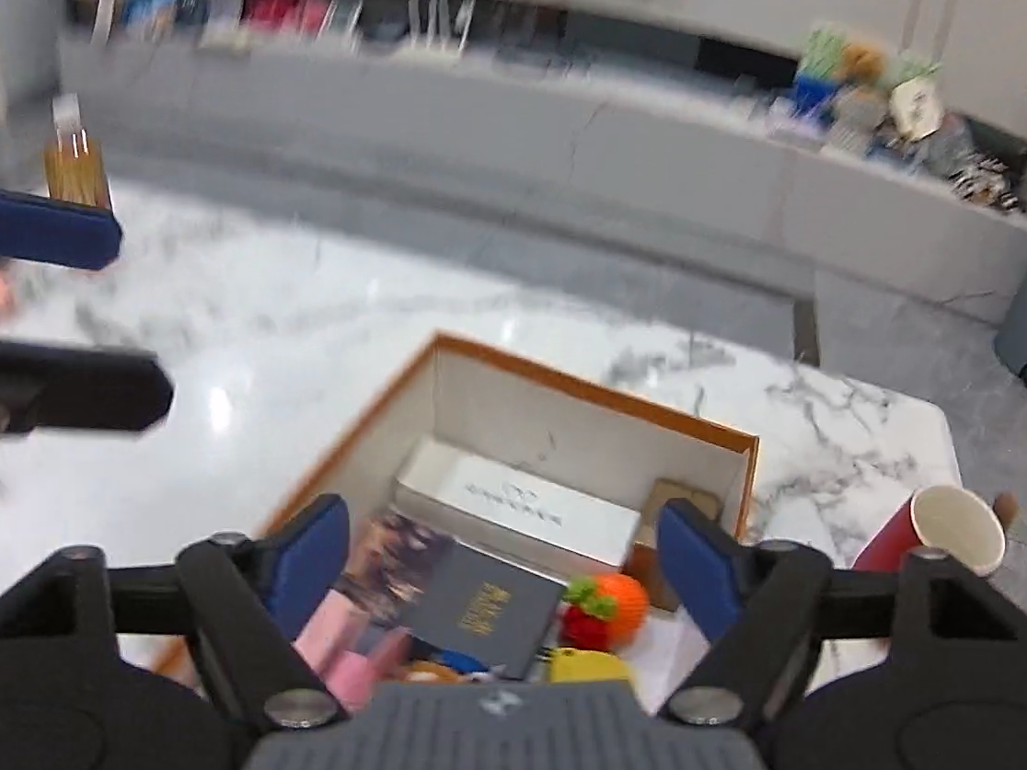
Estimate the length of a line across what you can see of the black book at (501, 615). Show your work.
Real size ≈ 7.2 cm
Opposite edges: (426, 586), (547, 634)
Size in the image = √((547 − 426)² + (634 − 586)²) = 130 px
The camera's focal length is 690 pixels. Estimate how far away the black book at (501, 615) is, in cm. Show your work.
Distance from the camera = focal length × real size / size in the image = 690 × 7.2 / 130 = 38.2 cm
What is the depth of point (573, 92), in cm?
154.2
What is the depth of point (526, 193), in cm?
171.4
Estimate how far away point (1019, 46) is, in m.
1.256
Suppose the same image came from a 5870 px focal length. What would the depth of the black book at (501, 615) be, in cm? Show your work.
Distance from the camera = focal length × real size / size in the image = 5870 × 7.2 / 130 = 325.1 cm
